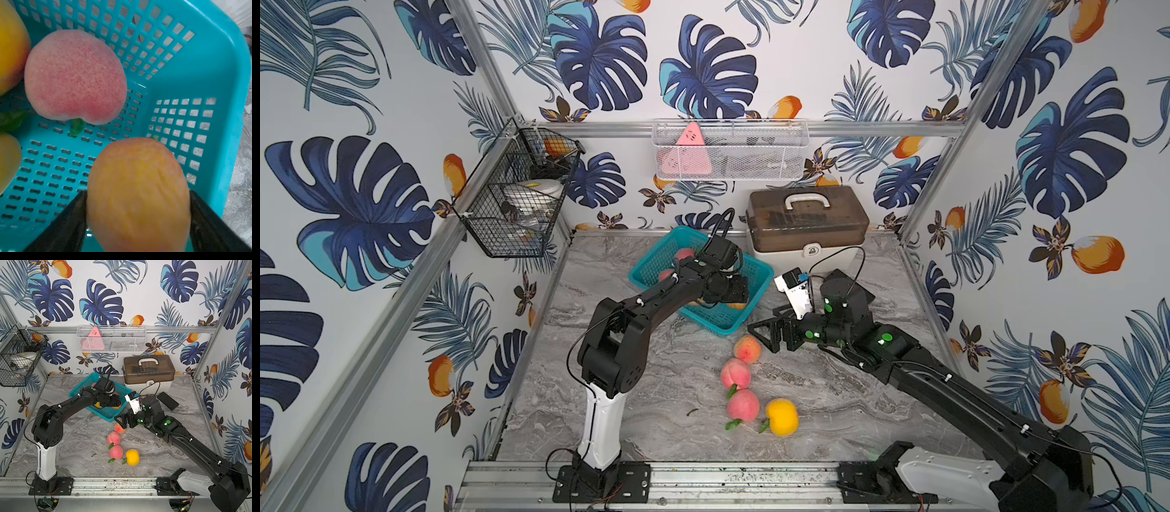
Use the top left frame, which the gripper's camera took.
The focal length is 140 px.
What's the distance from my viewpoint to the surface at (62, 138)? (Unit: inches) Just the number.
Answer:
6.5
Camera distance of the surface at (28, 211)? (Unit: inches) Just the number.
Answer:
6.3
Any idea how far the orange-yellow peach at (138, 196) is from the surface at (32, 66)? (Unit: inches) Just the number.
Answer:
4.0
